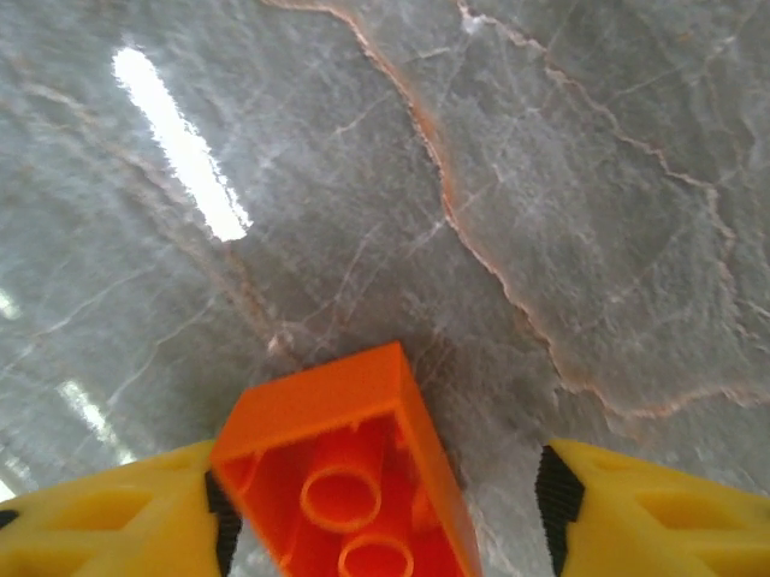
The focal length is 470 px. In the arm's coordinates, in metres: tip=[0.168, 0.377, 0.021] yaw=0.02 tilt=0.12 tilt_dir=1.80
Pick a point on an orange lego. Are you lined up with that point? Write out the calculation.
Orange lego: at (330, 459)
Where the gripper would land: (391, 461)
Error right in the image ≈ -0.010 m
Error up in the image ≈ 0.012 m
Image right, in the arm's axes = (cos(yaw), sin(yaw)) = (cos(0.02), sin(0.02)) = (1.000, 0.020)
Image up, in the arm's axes = (-sin(yaw), cos(yaw)) = (-0.020, 1.000)
Move = error right · image right + error up · image up = -0.010 · (1.000, 0.020) + 0.012 · (-0.020, 1.000) = (-0.010, 0.012) m
Target = tip + move = (0.168, 0.377) + (-0.010, 0.012) = (0.158, 0.389) m
Length of the move = √((-0.010)² + 0.012²) = 0.016 m
Lined up (within 0.02 m)? 0.016 < 0.02, so yes
